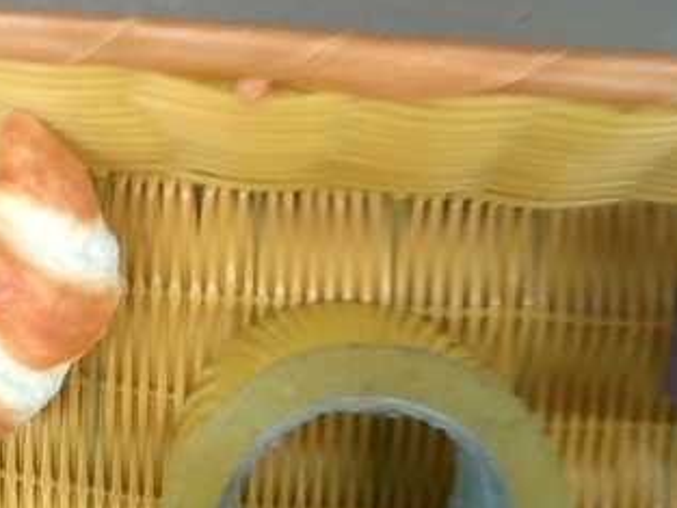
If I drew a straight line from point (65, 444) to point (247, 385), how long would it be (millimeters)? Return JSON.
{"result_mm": 83}
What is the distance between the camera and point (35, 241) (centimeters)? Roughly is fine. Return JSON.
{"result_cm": 20}
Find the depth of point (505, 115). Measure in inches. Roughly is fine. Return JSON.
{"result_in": 8}
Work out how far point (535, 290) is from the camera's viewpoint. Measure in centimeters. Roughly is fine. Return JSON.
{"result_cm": 27}
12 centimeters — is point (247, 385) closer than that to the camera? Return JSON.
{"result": false}
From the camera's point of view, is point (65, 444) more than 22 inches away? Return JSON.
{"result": false}
